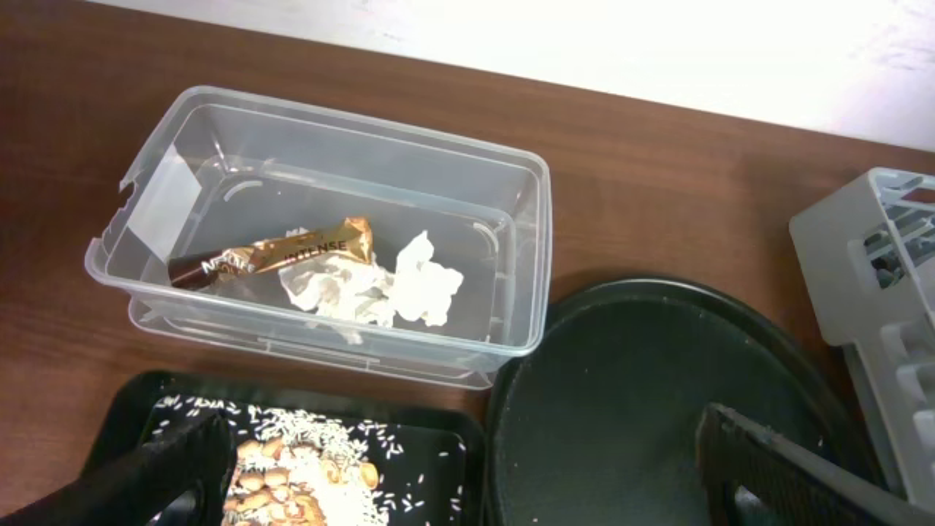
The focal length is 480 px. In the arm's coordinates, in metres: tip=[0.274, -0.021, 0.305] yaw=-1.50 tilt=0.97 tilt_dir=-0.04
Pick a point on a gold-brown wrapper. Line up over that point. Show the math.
Gold-brown wrapper: pixel (345, 240)
Spot straight below the gripper: (399, 501)
Gap right in the picture ≈ -0.063 m
Gap up in the picture ≈ 0.197 m
Picture right, in the arm's axes = (cos(yaw), sin(yaw)) = (cos(-1.50), sin(-1.50)) = (0.071, -0.997)
Picture up, in the arm's axes = (-sin(yaw), cos(yaw)) = (0.997, 0.071)
Move = gap right × picture right + gap up × picture up = -0.063 × (0.071, -0.997) + 0.197 × (0.997, 0.071) = (0.192, 0.077) m
Goal = tip + move = (0.274, -0.021) + (0.192, 0.077) = (0.466, 0.056) m
Distance to move = √(0.192² + 0.077²) = 0.207 m
Lined up already (within 0.02 m)? 0.207 ≥ 0.02, so no
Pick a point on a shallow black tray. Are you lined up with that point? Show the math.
Shallow black tray: pixel (433, 431)
Spot straight below the gripper: (399, 501)
Gap right in the picture ≈ 0.024 m
Gap up in the picture ≈ 0.053 m
Picture right, in the arm's axes = (cos(yaw), sin(yaw)) = (cos(-1.50), sin(-1.50)) = (0.071, -0.997)
Picture up, in the arm's axes = (-sin(yaw), cos(yaw)) = (0.997, 0.071)
Move = gap right × picture right + gap up × picture up = 0.024 × (0.071, -0.997) + 0.053 × (0.997, 0.071) = (0.055, -0.020) m
Goal = tip + move = (0.274, -0.021) + (0.055, -0.020) = (0.329, -0.041) m
Distance to move = √(0.055² + (-0.020)²) = 0.059 m
Lined up (within 0.02 m)? 0.059 ≥ 0.02, so no
